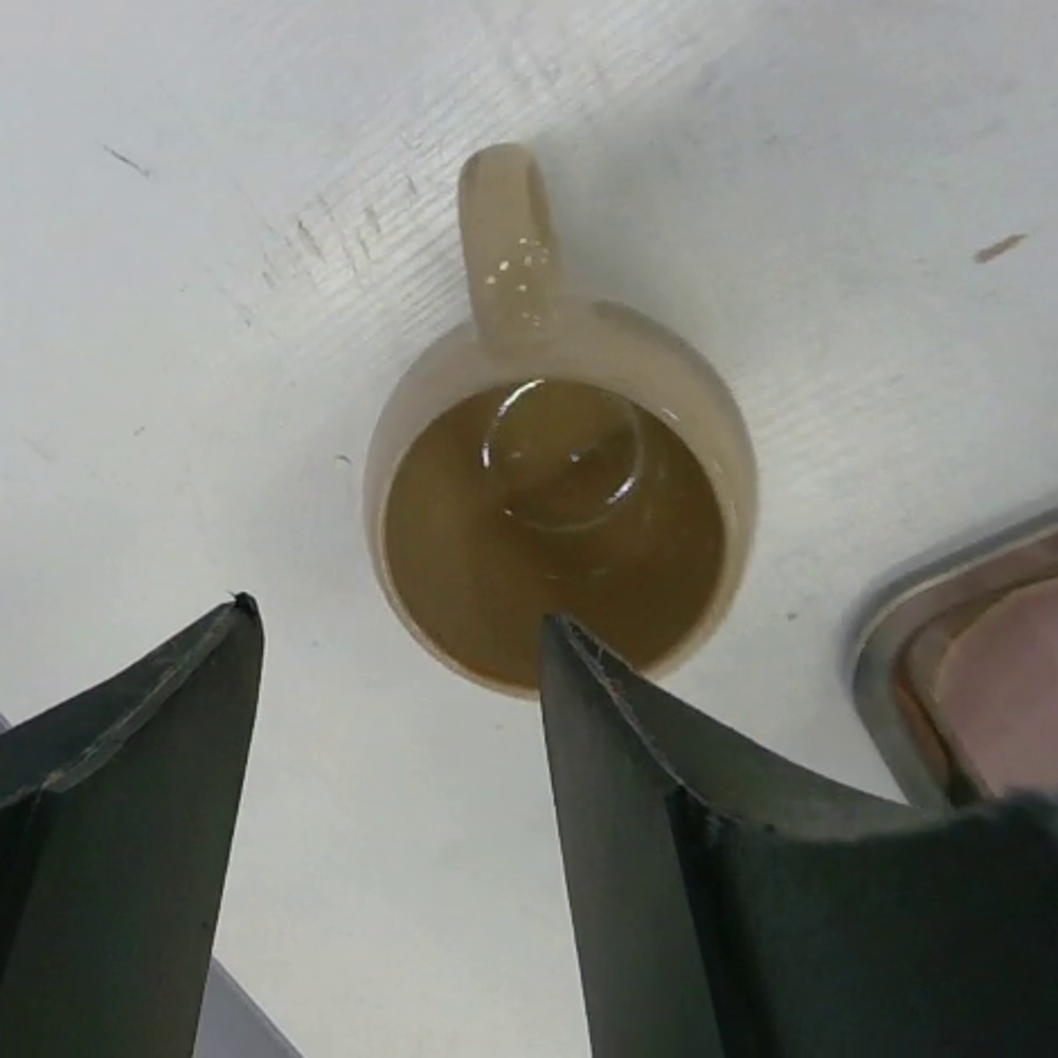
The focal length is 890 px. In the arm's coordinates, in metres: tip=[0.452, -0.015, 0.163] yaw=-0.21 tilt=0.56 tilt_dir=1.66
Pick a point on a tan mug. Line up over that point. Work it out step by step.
Tan mug: at (559, 455)
Spot straight below the gripper: (495, 428)
Gap right in the picture: about 0.020 m
Gap up in the picture: about -0.008 m
Picture right, in the arm's axes = (cos(yaw), sin(yaw)) = (cos(-0.21), sin(-0.21)) = (0.978, -0.208)
Picture up, in the arm's axes = (-sin(yaw), cos(yaw)) = (0.208, 0.978)
Move = gap right * picture right + gap up * picture up = 0.020 * (0.978, -0.208) + (-0.008) * (0.208, 0.978) = (0.018, -0.012) m
Goal = tip + move = (0.452, -0.015) + (0.018, -0.012) = (0.470, -0.027) m
Length of the move = sqrt(0.018^2 + (-0.012)^2) = 0.022 m
Lined up before moving (within 0.02 m)? 0.022 >= 0.02, so no
